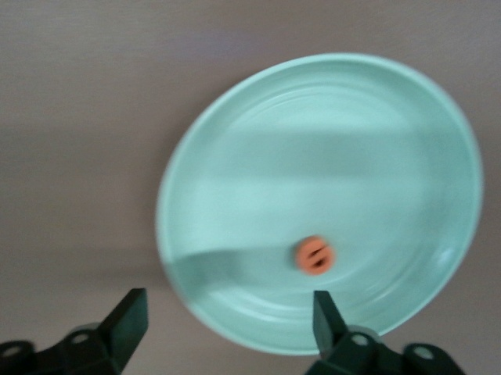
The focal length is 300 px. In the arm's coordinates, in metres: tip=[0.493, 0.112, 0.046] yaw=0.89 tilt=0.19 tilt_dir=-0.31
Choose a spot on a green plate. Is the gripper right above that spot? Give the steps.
Green plate: at (343, 148)
Going straight down, the gripper lands at: (231, 256)
Error right in the image ≈ 0.072 m
Error up in the image ≈ 0.073 m
Image right, in the arm's axes = (cos(yaw), sin(yaw)) = (cos(0.89), sin(0.89)) = (0.629, 0.777)
Image up, in the arm's axes = (-sin(yaw), cos(yaw)) = (-0.777, 0.629)
Move = error right × image right + error up × image up = 0.072 × (0.629, 0.777) + 0.073 × (-0.777, 0.629) = (-0.011, 0.102) m
Target = tip + move = (0.493, 0.112) + (-0.011, 0.102) = (0.482, 0.214) m
Distance to move = √((-0.011)² + 0.102²) = 0.103 m
Lined up (within 0.02 m)? 0.103 ≥ 0.02, so no
